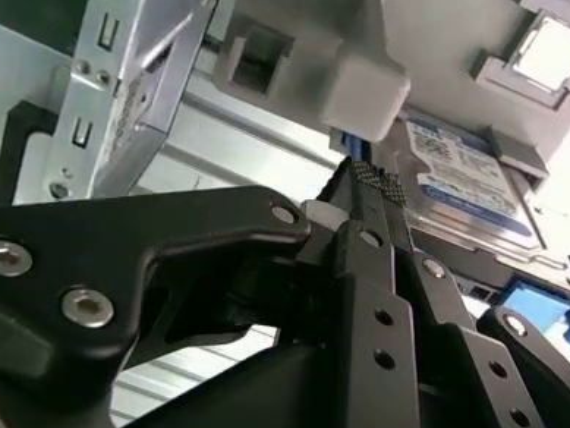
deeper object, point x=201, y=406 vs point x=559, y=160: point x=559, y=160
point x=186, y=201 distance to camera (meters): 0.104
measured depth of point x=479, y=164 (meters): 0.315
